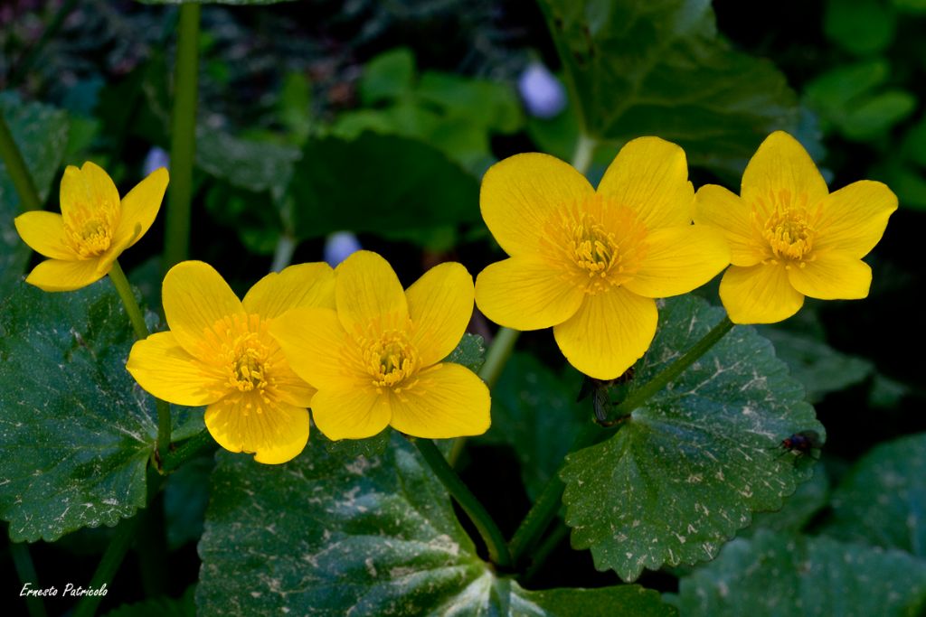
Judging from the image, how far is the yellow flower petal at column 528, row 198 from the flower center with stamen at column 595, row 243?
14 millimetres.

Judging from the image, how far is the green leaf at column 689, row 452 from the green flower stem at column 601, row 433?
16 millimetres.

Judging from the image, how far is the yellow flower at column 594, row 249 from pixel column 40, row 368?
104 millimetres.

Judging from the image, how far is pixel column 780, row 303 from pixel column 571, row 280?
33 millimetres.

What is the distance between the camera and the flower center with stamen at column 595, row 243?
222 millimetres.

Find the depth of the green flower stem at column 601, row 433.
254 millimetres.

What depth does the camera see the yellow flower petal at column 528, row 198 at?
229 millimetres.

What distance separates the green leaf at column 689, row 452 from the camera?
250 millimetres.

